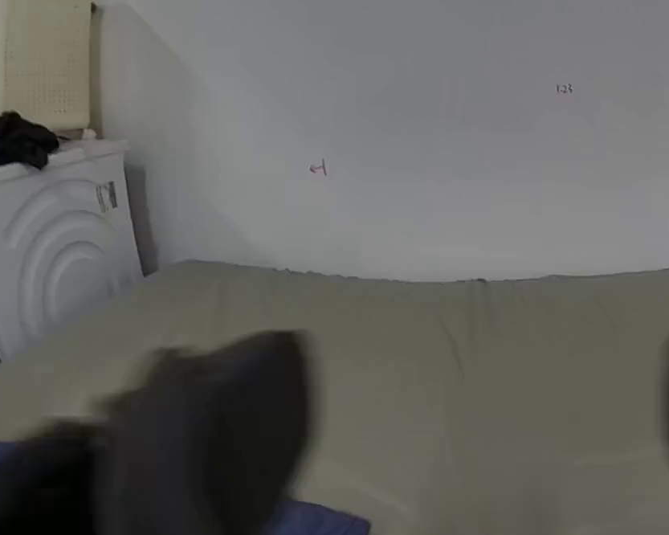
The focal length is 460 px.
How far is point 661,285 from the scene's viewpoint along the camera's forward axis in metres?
0.871

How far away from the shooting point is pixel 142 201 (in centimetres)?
148.1

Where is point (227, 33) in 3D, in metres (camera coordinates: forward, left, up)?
(1.169, 0.336, 0.618)

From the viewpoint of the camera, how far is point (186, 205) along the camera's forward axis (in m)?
1.415

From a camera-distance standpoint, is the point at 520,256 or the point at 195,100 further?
the point at 195,100

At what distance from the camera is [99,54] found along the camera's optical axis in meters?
1.363

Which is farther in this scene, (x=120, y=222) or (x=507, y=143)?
(x=120, y=222)

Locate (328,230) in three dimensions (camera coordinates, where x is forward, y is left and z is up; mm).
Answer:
(1262, 18, 98)

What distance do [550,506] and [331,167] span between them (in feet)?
3.115

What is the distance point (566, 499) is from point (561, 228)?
2.512 ft

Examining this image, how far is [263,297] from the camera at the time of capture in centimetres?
109.3

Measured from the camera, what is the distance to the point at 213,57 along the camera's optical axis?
1.211 m

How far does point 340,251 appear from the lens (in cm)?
126.9

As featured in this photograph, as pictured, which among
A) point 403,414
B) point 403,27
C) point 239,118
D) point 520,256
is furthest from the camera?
point 239,118

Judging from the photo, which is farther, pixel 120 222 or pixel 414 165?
pixel 120 222

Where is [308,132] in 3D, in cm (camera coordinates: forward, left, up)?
(118.5, 7.6, 34.9)

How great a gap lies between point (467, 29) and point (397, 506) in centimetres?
98.8

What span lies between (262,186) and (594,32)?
3.214ft

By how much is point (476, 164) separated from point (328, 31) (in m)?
0.513

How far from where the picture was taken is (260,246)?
4.460ft

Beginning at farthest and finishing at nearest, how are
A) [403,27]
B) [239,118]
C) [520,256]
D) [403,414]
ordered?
[239,118], [520,256], [403,27], [403,414]

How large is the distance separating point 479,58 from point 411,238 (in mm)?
496

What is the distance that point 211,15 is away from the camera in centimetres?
116.8
